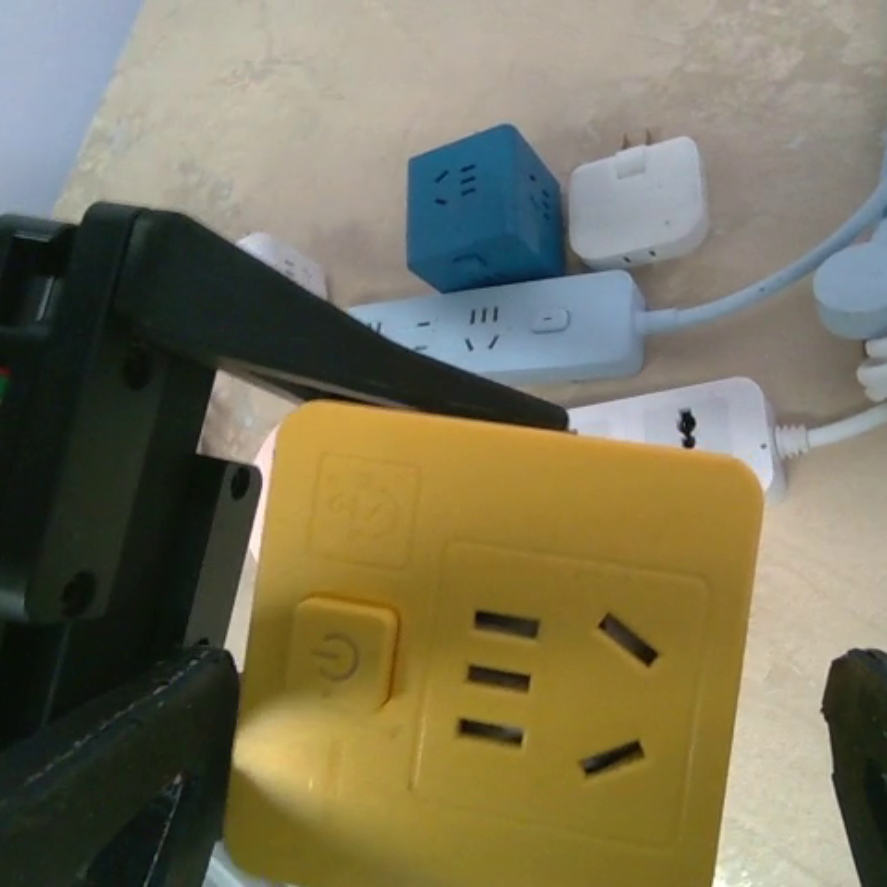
> Which of the yellow cube socket seen at (546, 612) or the white plug would a ball rolled straight from the camera at constant speed hit first, if aimed at each in turn?
the yellow cube socket
> In a left-right mirrored copy of the photo, which side of the white plug is the dark blue cube socket seen at (473, 206) on, left or right?
right
> Which of the white power strip seen at (684, 416) or the dark blue cube socket seen at (473, 206) sits with a smaller gap to the image's upper border?
the dark blue cube socket
> In a camera coordinate system whose z axis points into the scene, would the raised square button seen at (346, 651) sit at a higher z than the white plug?
no
> If a banner gradually covered the image from the top down, which of the raised square button seen at (346, 651) or the white plug would be hidden first?
the white plug
> With y growing downward, would a filter keeping objects whose y is smaller than the y of the white plug keep the yellow cube socket seen at (546, 612)?
no
